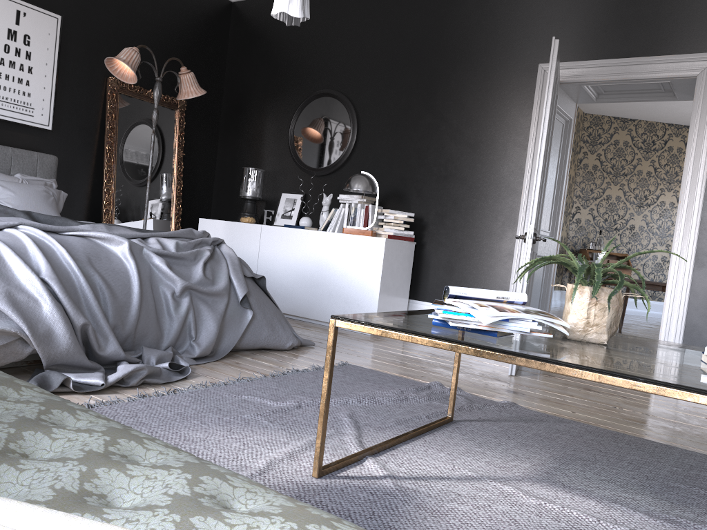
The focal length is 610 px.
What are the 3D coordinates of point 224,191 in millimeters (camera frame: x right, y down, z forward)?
(-1560, -1039, 7415)

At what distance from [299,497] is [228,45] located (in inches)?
262

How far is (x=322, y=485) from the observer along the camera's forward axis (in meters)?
2.02

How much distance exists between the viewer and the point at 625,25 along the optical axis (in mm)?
4924

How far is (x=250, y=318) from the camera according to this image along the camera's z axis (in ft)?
13.3

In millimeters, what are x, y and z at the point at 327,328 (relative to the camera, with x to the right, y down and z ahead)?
(-238, 474, 5616)

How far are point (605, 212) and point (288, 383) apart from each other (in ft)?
35.0

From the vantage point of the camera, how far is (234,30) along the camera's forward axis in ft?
24.2

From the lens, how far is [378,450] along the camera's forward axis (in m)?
2.40

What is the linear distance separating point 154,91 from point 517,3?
11.3 ft

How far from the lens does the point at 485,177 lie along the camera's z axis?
557cm

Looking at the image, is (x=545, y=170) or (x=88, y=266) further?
(x=545, y=170)

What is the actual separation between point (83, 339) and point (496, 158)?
12.6 ft

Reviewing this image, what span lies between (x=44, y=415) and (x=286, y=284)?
4.91 meters

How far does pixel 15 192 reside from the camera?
489 cm

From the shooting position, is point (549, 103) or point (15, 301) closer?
point (15, 301)

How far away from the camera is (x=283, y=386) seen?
327 cm

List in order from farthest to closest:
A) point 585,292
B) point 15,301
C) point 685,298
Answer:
point 685,298 > point 15,301 > point 585,292

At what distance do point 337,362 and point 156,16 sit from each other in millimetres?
4609

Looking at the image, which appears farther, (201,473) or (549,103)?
(549,103)

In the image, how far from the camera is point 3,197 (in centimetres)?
482

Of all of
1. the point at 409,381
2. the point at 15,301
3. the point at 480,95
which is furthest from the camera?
the point at 480,95

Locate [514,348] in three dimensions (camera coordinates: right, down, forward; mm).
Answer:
(465, 206, 1774)
